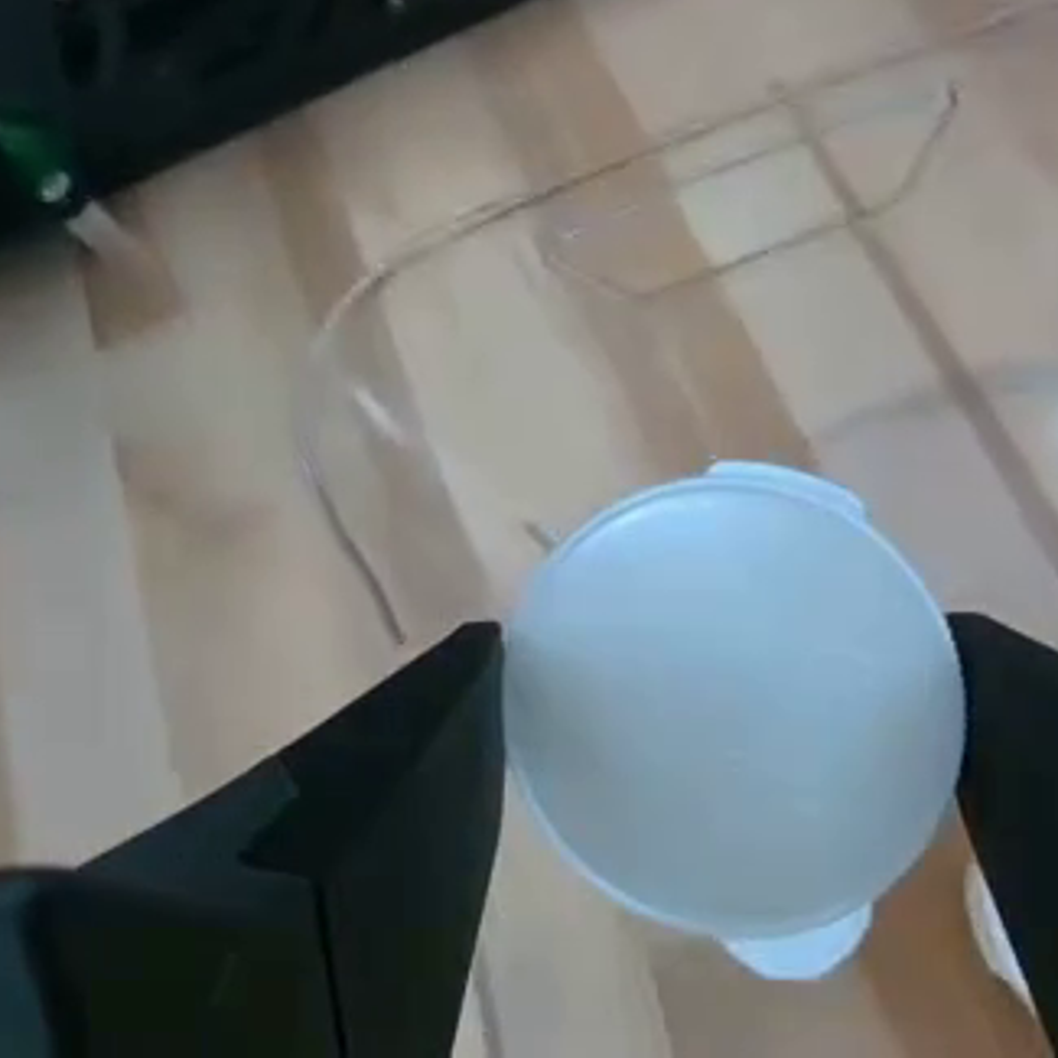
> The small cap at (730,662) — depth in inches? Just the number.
3.9
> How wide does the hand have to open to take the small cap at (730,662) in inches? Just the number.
1.7
